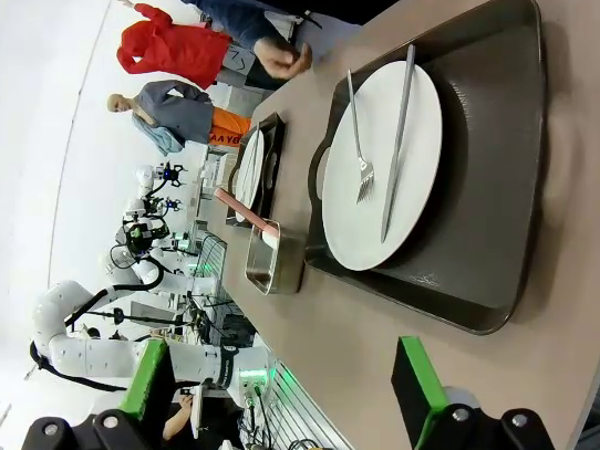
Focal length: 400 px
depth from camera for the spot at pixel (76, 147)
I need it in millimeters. 3872 mm.
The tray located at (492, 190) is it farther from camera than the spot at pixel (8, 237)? Nope.
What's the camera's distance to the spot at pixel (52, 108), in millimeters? Roughly 3704 mm from the viewpoint.
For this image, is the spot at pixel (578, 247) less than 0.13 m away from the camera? Nope.
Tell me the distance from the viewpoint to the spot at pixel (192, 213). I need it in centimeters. 450.3 cm or so.
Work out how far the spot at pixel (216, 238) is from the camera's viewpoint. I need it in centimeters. Maybe 254.3 cm.
